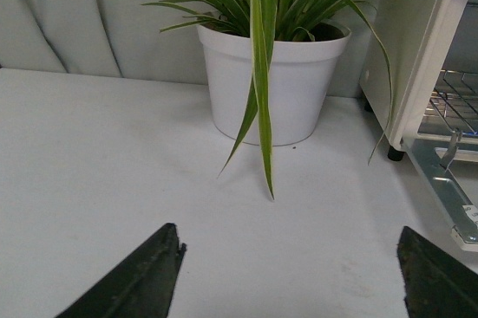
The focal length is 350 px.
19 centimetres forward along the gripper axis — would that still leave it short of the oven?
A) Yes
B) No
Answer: A) Yes
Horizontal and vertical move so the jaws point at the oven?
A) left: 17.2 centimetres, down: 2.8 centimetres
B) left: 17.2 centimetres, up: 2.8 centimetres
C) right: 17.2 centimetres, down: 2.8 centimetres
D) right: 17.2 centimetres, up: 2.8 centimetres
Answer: D) right: 17.2 centimetres, up: 2.8 centimetres
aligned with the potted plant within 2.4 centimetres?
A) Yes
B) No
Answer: B) No
